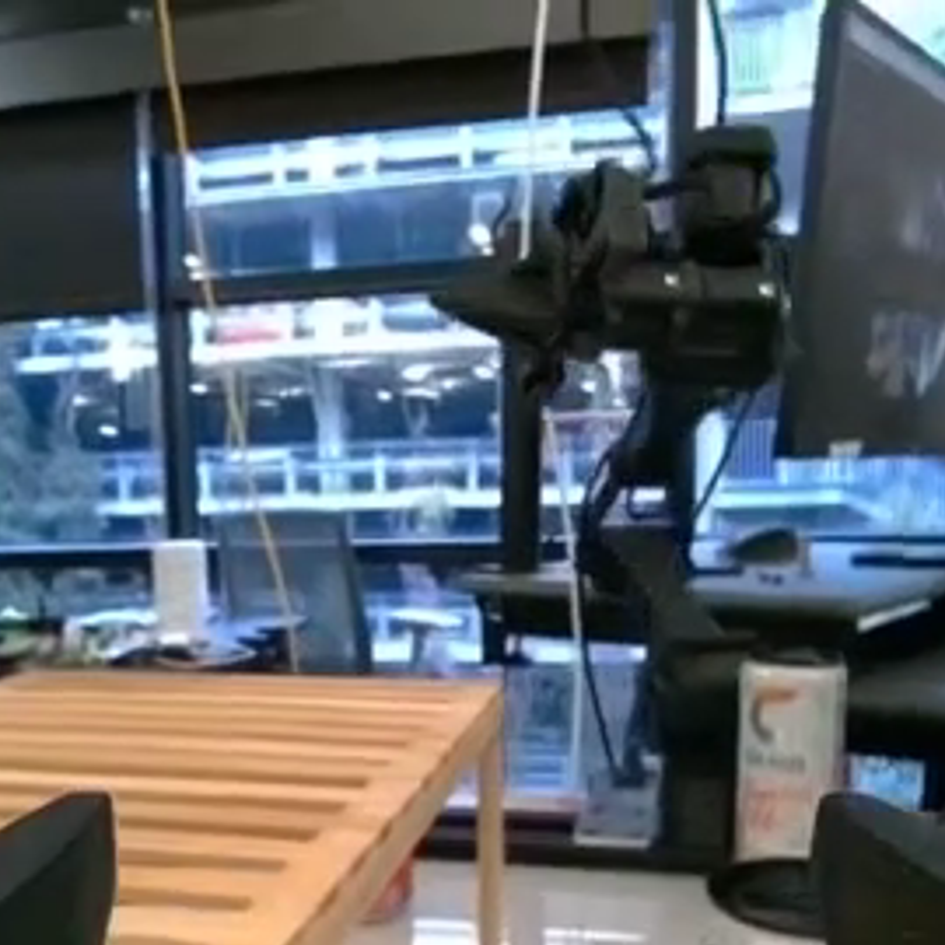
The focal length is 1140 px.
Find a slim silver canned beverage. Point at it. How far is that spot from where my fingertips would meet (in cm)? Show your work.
Where the fingertips would meet: at (458, 840), depth ≈ 11.0 cm
Slim silver canned beverage: at (789, 680), depth ≈ 65.6 cm
Ahead = object depth − fingertip depth = 65.6 − 11.0 = 54.6 cm
Right of the fingertips ≈ 24.3 cm
Down from the fingertips ≈ 0.3 cm
Distance = √(ahead² + right² + down²) = √(54.6² + 24.3² + 0.3²) = 59.8 cm
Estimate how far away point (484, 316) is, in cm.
65.6
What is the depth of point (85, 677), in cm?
57.0
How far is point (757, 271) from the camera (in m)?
0.658
